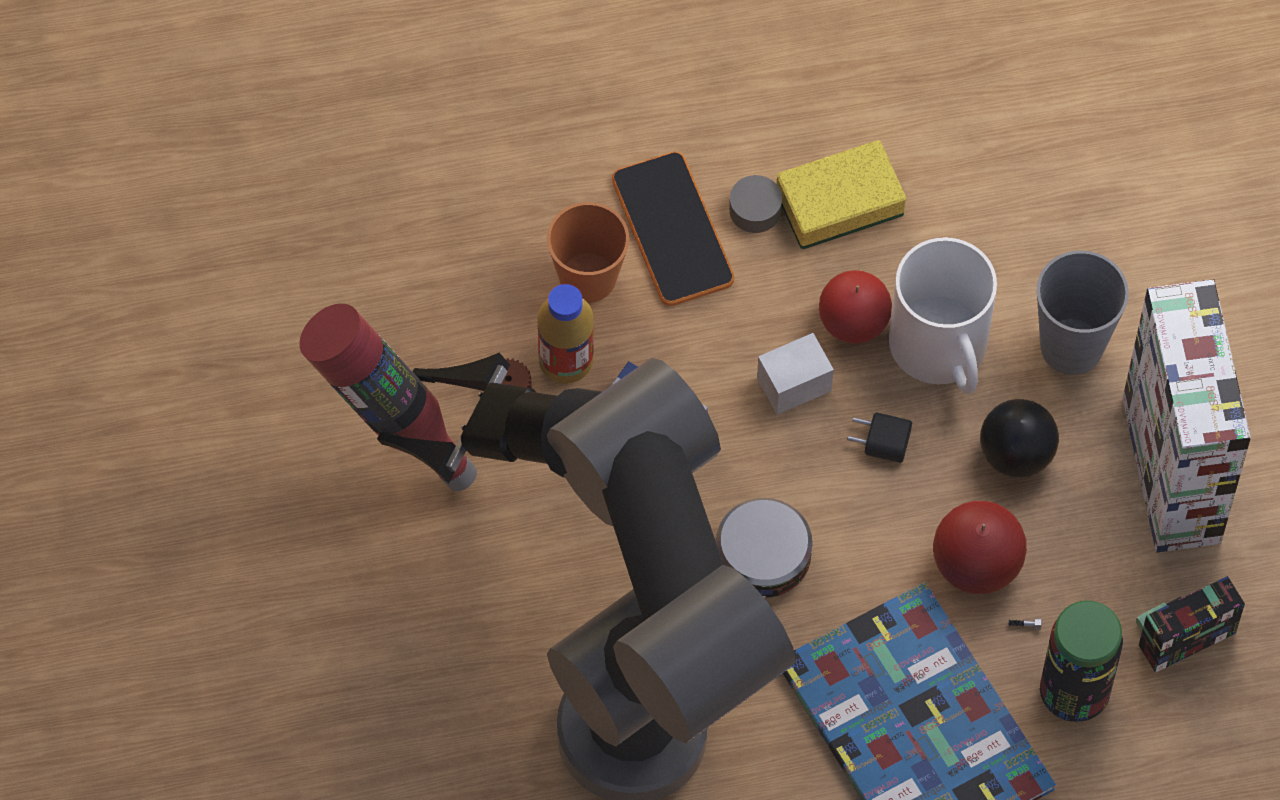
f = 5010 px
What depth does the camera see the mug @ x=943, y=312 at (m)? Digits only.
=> 4.55
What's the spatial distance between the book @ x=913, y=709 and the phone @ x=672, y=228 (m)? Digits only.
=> 0.52
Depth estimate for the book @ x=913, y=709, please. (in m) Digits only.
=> 4.37
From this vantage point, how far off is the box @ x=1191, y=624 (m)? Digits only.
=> 4.35
